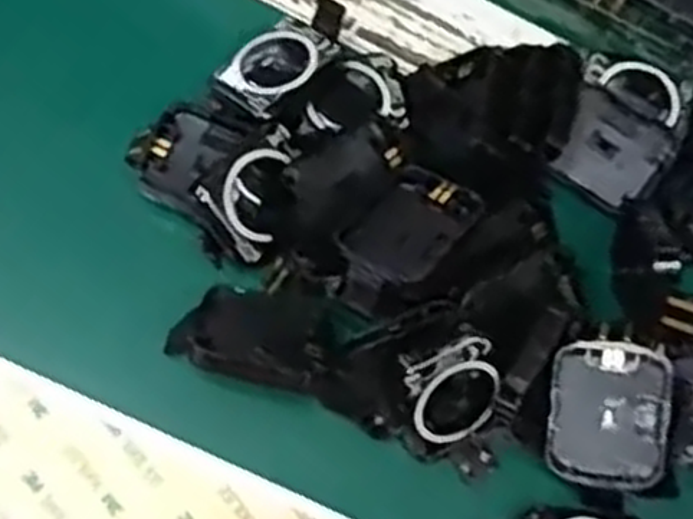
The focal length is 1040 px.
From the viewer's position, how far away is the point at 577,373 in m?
0.319

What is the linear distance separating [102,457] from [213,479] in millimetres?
34

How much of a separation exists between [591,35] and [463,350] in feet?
0.436

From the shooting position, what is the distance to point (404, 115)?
0.346 meters

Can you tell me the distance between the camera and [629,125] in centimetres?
34.9

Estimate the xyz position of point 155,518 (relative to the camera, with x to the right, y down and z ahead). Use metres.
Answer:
(-0.056, 0.076, 0.303)

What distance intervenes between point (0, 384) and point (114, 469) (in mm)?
44

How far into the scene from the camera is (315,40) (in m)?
0.343

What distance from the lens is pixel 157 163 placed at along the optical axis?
330mm

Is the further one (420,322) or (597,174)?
(597,174)

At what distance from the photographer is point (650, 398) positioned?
0.311 metres

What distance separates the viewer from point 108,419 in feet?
1.027

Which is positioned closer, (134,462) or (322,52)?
(134,462)

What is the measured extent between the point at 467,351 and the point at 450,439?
0.096 feet

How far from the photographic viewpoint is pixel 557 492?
0.313 meters

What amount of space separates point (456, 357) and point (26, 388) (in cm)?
13.1

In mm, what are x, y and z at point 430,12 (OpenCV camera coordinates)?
(29, -87, 370)

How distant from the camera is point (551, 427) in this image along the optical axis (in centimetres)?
31.4

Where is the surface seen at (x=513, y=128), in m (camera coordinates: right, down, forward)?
(0.052, -0.040, 0.328)

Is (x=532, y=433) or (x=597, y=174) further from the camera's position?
(x=597, y=174)

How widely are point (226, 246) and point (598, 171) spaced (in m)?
0.125
